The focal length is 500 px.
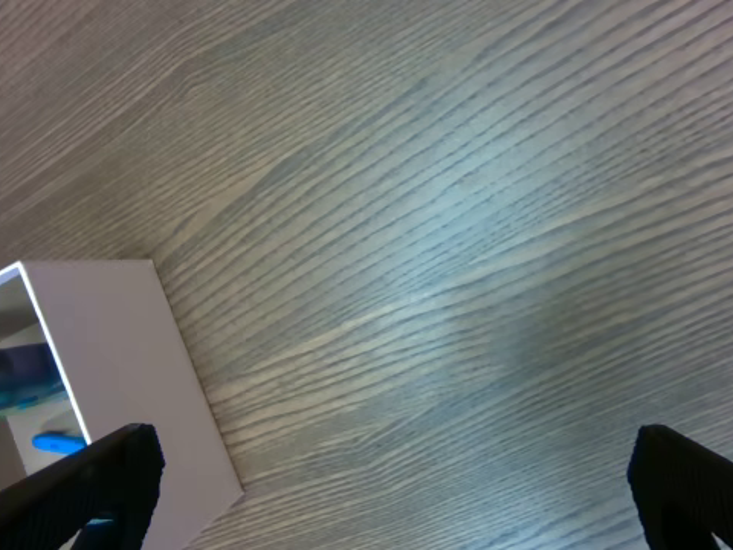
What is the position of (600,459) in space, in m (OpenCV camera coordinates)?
(0.141, 0.111, 0.291)

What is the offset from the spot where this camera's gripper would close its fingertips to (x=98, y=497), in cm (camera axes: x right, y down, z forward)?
(-4.6, 0.1, -1.5)

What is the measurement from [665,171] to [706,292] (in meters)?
0.073

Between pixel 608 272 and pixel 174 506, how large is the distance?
11.49 inches

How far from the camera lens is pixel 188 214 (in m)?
0.367

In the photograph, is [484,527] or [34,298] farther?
[484,527]

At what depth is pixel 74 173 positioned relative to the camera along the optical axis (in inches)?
15.57

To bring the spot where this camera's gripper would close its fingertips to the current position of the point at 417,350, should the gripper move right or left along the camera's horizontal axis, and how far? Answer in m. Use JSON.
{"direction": "right", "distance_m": 0.030}

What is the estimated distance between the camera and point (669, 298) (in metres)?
0.278

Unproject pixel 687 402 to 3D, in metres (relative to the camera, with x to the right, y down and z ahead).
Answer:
(0.186, 0.074, 0.277)

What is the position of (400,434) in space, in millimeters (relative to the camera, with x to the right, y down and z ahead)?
(23, 105, 326)

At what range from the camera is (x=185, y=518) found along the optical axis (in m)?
0.300

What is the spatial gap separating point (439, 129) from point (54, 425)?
37.6cm

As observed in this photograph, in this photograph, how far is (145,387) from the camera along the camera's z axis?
317mm

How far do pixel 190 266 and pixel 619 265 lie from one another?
0.950ft

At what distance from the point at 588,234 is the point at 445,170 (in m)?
0.096

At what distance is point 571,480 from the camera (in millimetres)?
296

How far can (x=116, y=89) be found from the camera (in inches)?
15.06

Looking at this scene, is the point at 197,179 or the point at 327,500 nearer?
the point at 327,500

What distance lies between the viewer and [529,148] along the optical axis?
0.299 m

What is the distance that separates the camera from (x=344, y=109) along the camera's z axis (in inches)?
13.06

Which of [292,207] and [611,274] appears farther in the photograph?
[292,207]

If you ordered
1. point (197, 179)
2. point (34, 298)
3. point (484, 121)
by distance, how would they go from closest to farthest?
point (34, 298), point (484, 121), point (197, 179)

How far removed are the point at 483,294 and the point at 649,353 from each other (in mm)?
102

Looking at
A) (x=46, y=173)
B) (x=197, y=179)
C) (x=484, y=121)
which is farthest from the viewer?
(x=46, y=173)

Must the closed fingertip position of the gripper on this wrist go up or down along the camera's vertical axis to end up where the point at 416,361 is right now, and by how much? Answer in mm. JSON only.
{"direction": "down", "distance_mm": 22}

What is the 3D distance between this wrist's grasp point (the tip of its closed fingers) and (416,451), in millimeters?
244
